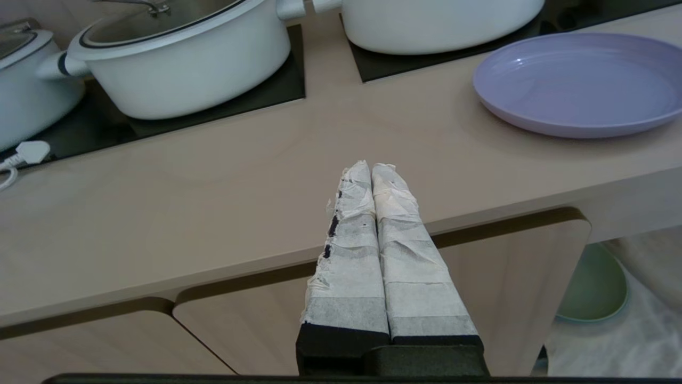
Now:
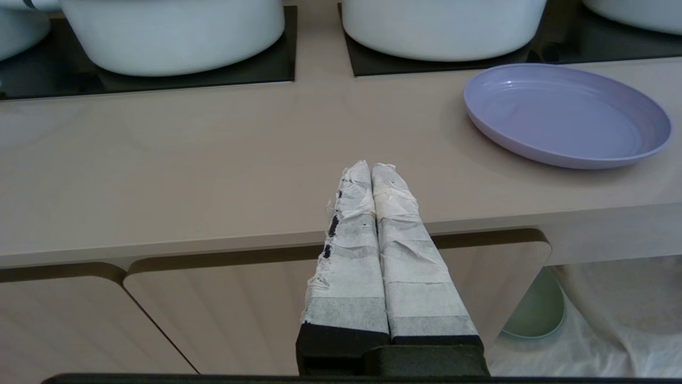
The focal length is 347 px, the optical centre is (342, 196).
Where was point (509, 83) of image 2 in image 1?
[519, 61]
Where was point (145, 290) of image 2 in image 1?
[193, 318]
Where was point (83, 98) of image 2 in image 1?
[119, 147]
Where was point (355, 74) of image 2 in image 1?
[363, 80]
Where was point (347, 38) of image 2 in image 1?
[352, 46]
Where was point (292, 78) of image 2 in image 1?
[303, 95]
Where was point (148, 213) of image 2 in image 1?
[185, 245]
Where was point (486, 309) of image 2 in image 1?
[533, 296]
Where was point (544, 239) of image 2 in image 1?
[582, 216]
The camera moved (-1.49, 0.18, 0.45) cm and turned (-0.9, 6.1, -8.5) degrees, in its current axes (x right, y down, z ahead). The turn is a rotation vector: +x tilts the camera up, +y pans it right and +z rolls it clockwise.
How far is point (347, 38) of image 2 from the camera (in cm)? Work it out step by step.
In image 1: (352, 46)
Lens distortion: small
Without the rotation = (352, 46) rotated by (0.9, -6.1, 8.5) degrees = (338, 40)
Disparity in x = 338 - 347 = -9 px, too small to triangulate
Depth: about 59.8 cm
